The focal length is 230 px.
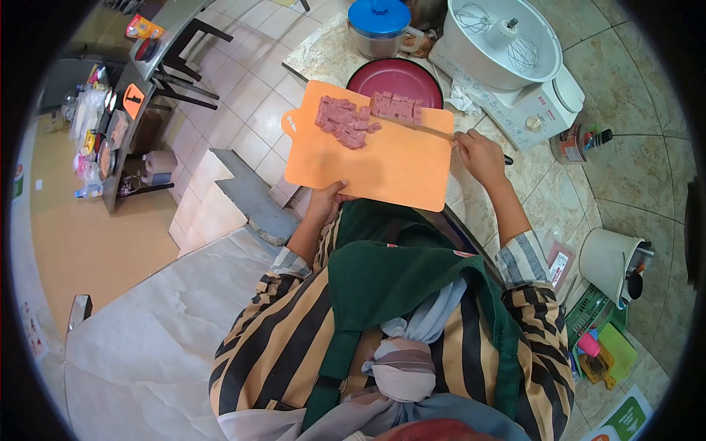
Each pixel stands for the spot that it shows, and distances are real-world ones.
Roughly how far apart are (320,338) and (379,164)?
371 millimetres

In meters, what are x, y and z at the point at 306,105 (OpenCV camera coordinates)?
(-0.101, -0.252, 0.390)

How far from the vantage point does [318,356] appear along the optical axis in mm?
172

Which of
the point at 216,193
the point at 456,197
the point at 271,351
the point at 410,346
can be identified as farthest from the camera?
the point at 216,193

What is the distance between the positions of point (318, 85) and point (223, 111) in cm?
131.7

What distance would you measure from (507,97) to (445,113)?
0.162 metres

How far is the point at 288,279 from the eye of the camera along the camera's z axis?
399 millimetres

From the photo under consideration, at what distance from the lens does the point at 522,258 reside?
0.974 feet

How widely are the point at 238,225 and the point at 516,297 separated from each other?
3.330ft

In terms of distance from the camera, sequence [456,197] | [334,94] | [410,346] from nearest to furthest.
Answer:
[410,346] < [334,94] < [456,197]

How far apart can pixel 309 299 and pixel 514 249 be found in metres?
0.324

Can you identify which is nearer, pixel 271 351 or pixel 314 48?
pixel 271 351

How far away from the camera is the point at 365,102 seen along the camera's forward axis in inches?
17.64

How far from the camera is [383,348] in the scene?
0.151m

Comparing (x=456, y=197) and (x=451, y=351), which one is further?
(x=456, y=197)

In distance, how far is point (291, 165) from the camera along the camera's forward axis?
40.1 centimetres

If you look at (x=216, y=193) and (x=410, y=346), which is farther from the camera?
(x=216, y=193)

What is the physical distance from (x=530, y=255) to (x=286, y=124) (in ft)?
1.608

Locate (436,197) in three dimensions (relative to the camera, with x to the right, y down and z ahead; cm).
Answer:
(16.5, -7.4, 45.2)

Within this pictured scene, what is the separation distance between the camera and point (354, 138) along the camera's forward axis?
44.0 centimetres

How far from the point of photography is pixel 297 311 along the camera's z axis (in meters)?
0.214

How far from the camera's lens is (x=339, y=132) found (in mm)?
427

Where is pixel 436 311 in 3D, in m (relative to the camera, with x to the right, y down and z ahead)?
(0.071, 0.071, 0.185)
